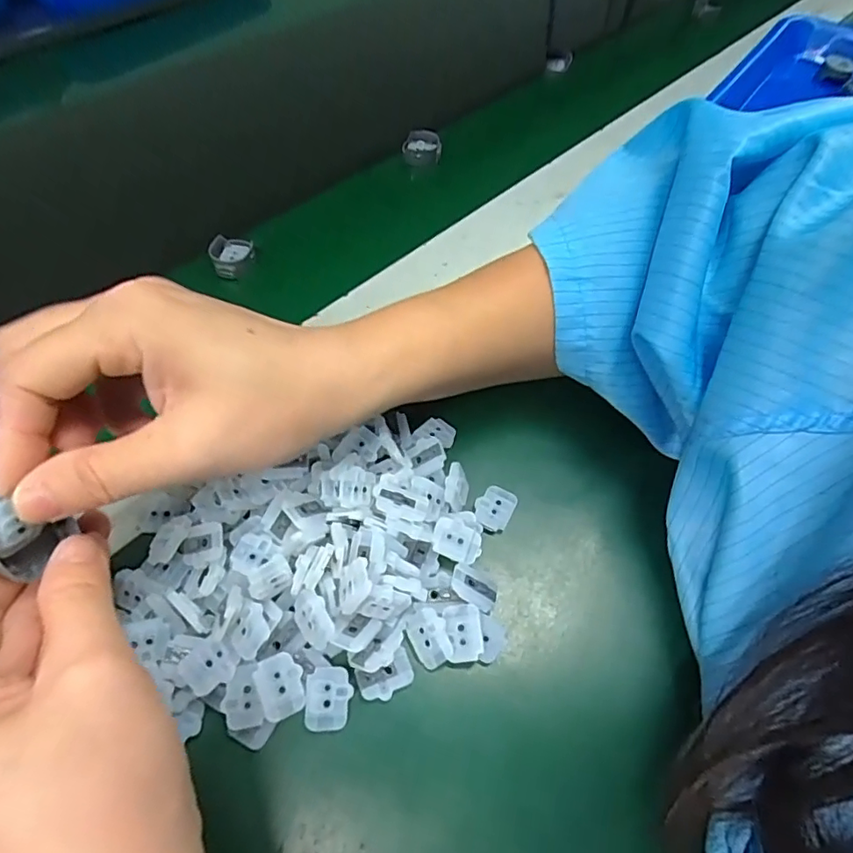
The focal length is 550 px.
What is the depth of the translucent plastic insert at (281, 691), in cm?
20.6
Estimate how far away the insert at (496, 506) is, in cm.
25.8
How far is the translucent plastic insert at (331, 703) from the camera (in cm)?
20.8
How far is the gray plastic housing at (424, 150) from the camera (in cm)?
41.7
